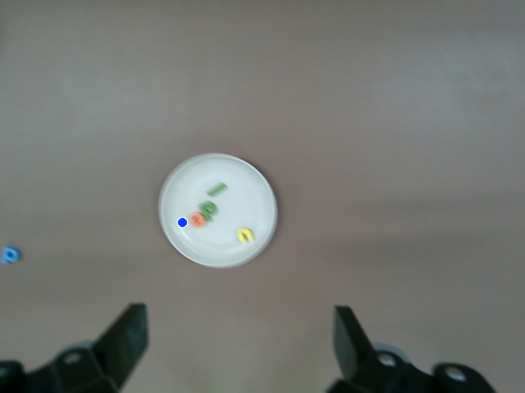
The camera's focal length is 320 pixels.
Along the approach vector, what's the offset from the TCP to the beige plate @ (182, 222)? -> 0.400 m.
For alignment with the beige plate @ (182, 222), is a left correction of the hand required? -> Yes.
